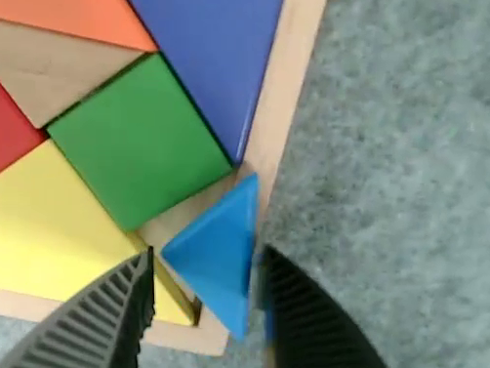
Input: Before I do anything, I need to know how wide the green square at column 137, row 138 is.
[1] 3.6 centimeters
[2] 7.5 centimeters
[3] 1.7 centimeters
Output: [1] 3.6 centimeters
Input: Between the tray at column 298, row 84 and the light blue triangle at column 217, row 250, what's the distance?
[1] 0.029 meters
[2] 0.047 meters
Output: [2] 0.047 meters
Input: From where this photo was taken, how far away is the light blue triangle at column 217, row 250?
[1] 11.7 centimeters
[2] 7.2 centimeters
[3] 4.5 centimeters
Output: [1] 11.7 centimeters
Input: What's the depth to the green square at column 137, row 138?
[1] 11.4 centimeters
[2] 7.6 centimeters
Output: [1] 11.4 centimeters
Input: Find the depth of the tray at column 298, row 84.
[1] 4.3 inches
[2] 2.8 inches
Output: [1] 4.3 inches
